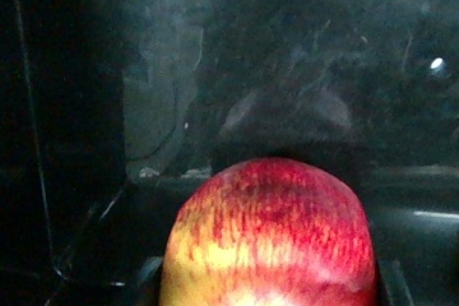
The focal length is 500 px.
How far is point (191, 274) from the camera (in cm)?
13.3
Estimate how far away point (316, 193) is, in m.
0.151
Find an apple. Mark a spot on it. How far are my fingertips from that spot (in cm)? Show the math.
Where the fingertips would meet: pixel (271, 303), depth ~ 16.4 cm
Apple: pixel (268, 298), depth ~ 12.9 cm
Ahead = object depth - fingertip depth = 12.9 - 16.4 = -3.5 cm
Right of the fingertips ~ 0.1 cm
Down from the fingertips ~ -1.4 cm
Straight-line distance = sqrt(ahead**2 + right**2 + down**2) = sqrt((-3.5)**2 + 0.1**2 + (-1.4)**2) = 3.8 cm
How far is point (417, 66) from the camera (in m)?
0.176
